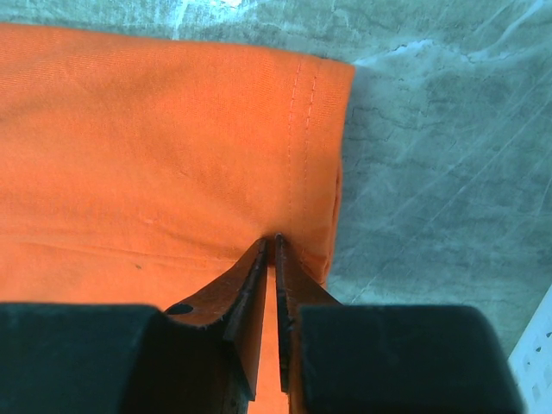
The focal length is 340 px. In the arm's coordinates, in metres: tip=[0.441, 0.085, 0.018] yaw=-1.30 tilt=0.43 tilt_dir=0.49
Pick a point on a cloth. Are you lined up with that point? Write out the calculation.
Cloth: pixel (153, 154)
Going straight down, the gripper lands at: (270, 247)
Error right in the picture ≈ -0.045 m
Error up in the picture ≈ 0.041 m
Picture right, in the arm's axes = (cos(yaw), sin(yaw)) = (cos(-1.30), sin(-1.30)) = (0.267, -0.964)
Picture up, in the arm's axes = (-sin(yaw), cos(yaw)) = (0.964, 0.267)
Move = error right × picture right + error up × picture up = -0.045 × (0.267, -0.964) + 0.041 × (0.964, 0.267) = (0.028, 0.054) m
Target = tip + move = (0.441, 0.085) + (0.028, 0.054) = (0.469, 0.139) m
Distance to move = √(0.028² + 0.054²) = 0.061 m
Lined up (within 0.02 m)? 0.061 ≥ 0.02, so no
